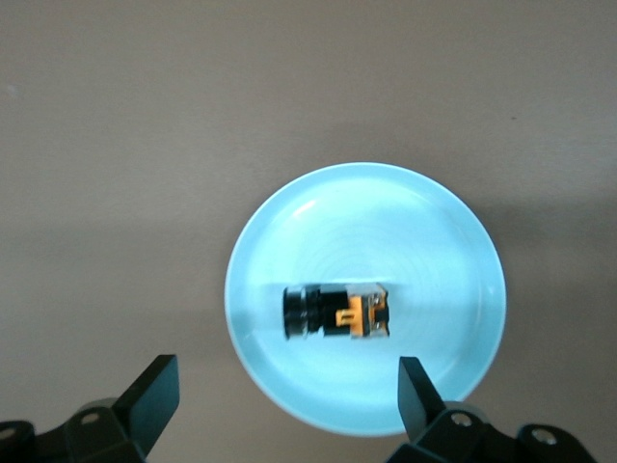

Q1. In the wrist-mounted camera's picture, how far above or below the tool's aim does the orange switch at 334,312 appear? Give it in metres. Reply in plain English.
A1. 0.010 m up in the wrist view.

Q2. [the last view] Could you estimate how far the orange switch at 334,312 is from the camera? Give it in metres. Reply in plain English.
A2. That's 0.228 m.

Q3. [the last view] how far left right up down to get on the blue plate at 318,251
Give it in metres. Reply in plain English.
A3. 0.015 m to the right and 0.042 m up to line up with the blue plate at 318,251.

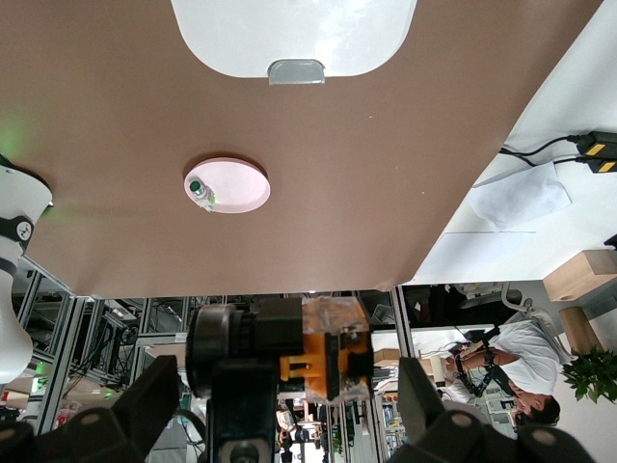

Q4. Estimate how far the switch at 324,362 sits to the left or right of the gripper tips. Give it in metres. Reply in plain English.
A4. Close to 0.017 m to the right.

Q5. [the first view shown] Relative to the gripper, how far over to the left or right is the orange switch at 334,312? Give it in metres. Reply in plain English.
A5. 0.024 m to the right, more or less.

